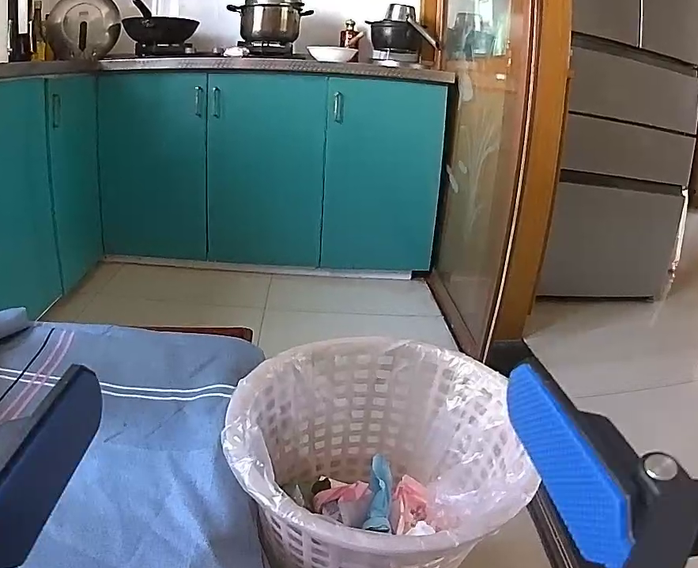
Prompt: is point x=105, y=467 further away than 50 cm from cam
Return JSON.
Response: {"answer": false}

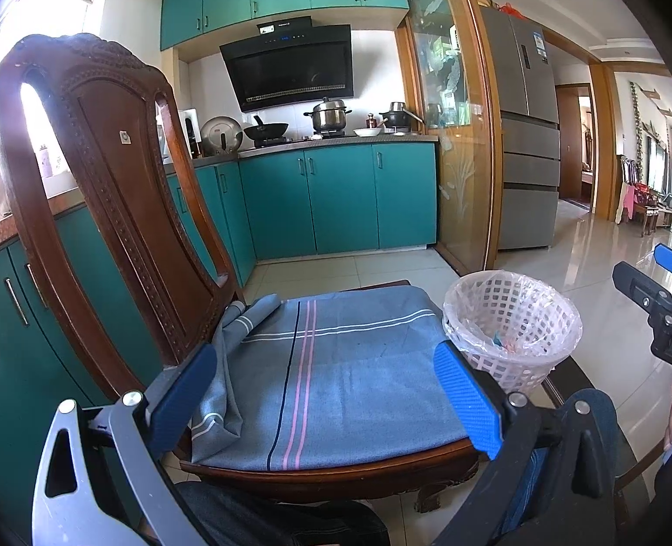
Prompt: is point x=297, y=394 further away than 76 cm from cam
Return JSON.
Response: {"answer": false}

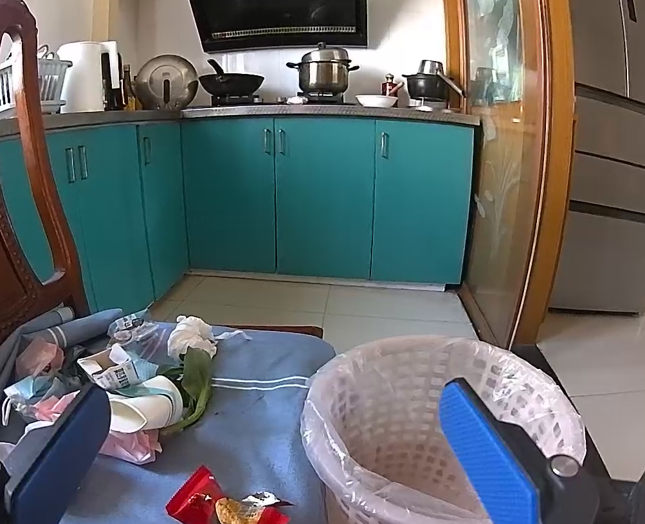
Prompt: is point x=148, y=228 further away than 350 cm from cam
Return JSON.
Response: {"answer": false}

